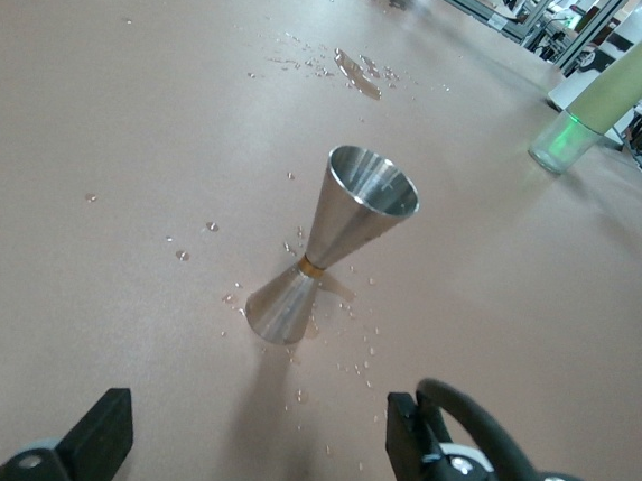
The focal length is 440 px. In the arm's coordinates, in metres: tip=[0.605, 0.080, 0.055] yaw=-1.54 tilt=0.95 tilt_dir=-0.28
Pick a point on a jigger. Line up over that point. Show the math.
Jigger: at (362, 207)
Going straight down, the gripper lands at: (216, 466)
Gap right in the image: about 0.024 m
Gap up in the image: about 0.071 m
Image right, in the arm's axes = (cos(yaw), sin(yaw)) = (cos(-1.54), sin(-1.54)) = (0.031, -1.000)
Image up, in the arm's axes = (-sin(yaw), cos(yaw)) = (1.000, 0.031)
Move = gap right * image right + gap up * image up = 0.024 * (0.031, -1.000) + 0.071 * (1.000, 0.031) = (0.072, -0.022) m
New position = tip + move = (0.605, 0.080) + (0.072, -0.022) = (0.677, 0.058) m
Length of the move = sqrt(0.072^2 + (-0.022)^2) = 0.075 m
Lined up to begin with (within 0.02 m)? 0.075 >= 0.02, so no
